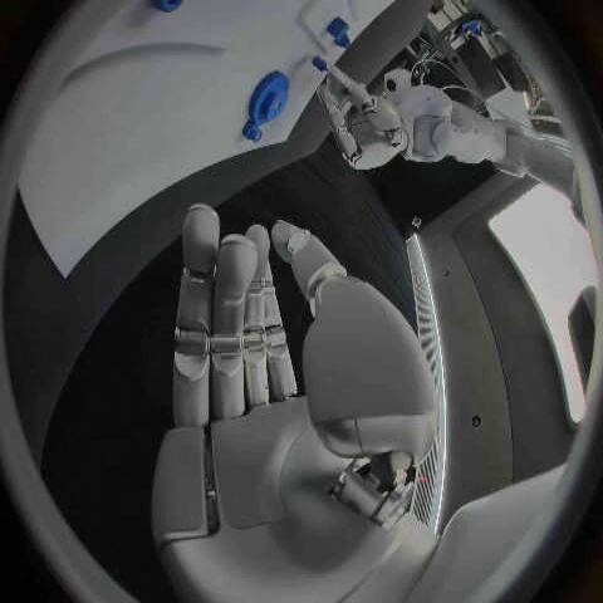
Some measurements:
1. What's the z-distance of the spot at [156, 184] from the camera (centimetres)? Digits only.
10.9
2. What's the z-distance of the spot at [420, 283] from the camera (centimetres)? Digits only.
198.6
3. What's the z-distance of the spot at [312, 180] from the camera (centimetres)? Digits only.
123.7
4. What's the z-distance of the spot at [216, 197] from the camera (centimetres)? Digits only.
25.4
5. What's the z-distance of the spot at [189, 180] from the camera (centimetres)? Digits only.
16.1
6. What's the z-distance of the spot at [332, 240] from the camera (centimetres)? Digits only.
112.9
